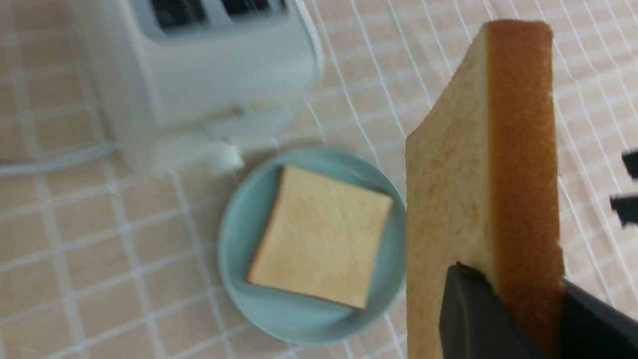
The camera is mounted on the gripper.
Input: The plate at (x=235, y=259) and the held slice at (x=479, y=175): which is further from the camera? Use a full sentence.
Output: Of the plate at (x=235, y=259) and the held slice at (x=479, y=175), the more distant from the viewpoint is the plate.
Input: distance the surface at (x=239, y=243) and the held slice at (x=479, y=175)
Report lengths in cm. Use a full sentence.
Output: Going straight from the surface at (x=239, y=243) to the held slice at (x=479, y=175) covers 31.1 centimetres.
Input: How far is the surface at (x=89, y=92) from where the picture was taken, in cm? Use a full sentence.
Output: The camera is separated from the surface at (x=89, y=92) by 38.1 centimetres.
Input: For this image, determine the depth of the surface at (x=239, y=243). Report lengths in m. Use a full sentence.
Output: The range from the camera to the surface at (x=239, y=243) is 0.390 metres.
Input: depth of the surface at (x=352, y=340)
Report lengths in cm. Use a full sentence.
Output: The surface at (x=352, y=340) has a depth from the camera of 42.6 centimetres.
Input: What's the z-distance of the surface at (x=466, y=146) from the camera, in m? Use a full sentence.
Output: From the viewpoint of this photo, the surface at (x=466, y=146) is 0.113 metres away.
